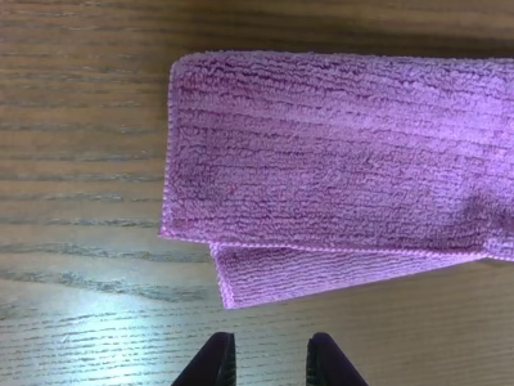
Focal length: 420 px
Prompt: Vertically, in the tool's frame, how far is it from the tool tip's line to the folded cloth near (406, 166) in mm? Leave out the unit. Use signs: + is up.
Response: +5

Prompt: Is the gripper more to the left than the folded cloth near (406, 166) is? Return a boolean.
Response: True

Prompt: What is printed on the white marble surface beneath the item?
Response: It's not marble; it's brown wood

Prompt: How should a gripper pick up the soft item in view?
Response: Pinch an edge and lift gently

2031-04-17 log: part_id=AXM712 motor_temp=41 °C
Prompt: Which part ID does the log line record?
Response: The log line records the part ID AXM712.

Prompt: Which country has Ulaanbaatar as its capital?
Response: Ulaanbaatar is the capital of Mongolia.

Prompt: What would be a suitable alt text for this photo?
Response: A folded pinkish-purple cloth lies on a brown wooden surface, with black gripper tips at the bottom edge.

